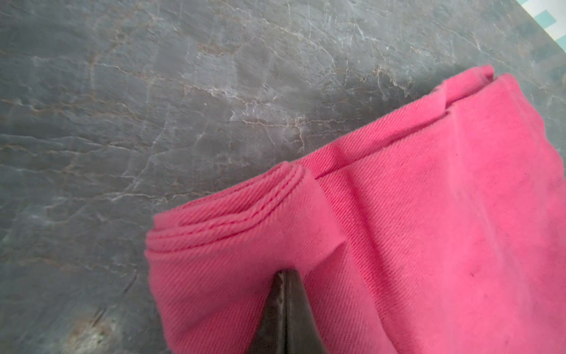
The along-axis distance from the fingertips to the cloth @ (x=429, y=214) works out to 3.8 cm.
Before approaching the cloth @ (x=429, y=214), the arm must first move 9.1 cm to the right and 0.9 cm up.
